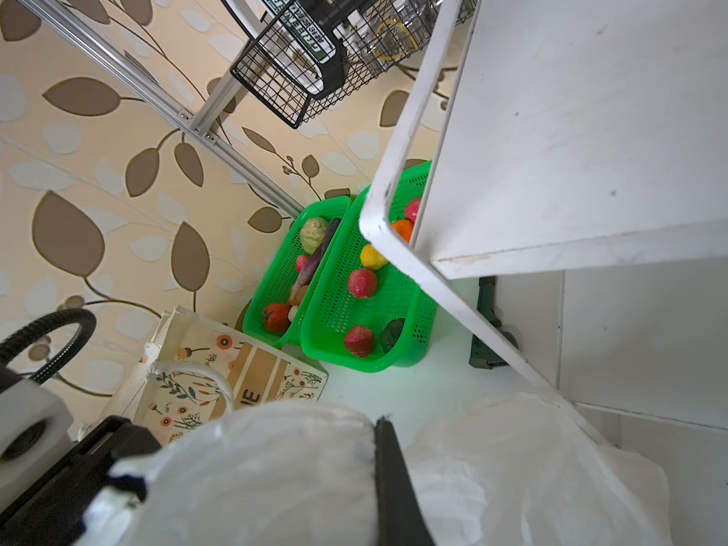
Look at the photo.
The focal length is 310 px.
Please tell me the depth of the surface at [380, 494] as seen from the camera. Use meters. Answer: 0.065
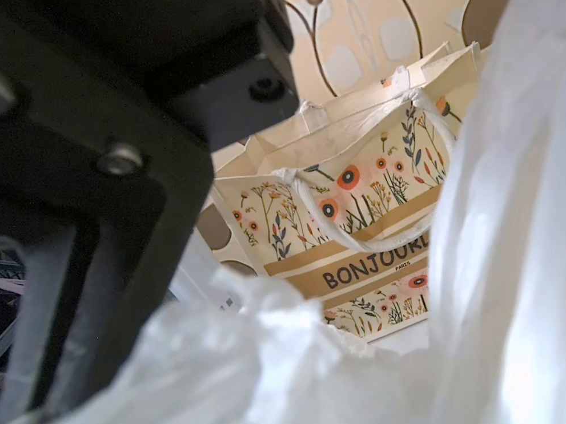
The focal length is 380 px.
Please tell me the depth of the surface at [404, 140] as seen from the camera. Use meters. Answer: 0.446
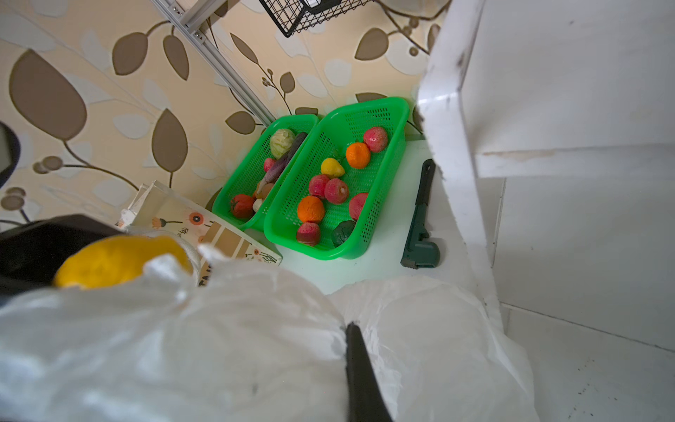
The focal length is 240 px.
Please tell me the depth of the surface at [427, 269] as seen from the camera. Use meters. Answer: 0.397
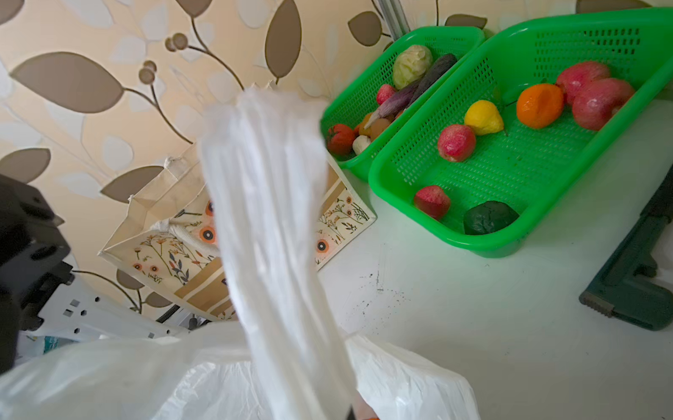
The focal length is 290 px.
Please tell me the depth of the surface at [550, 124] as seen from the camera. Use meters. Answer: 0.465
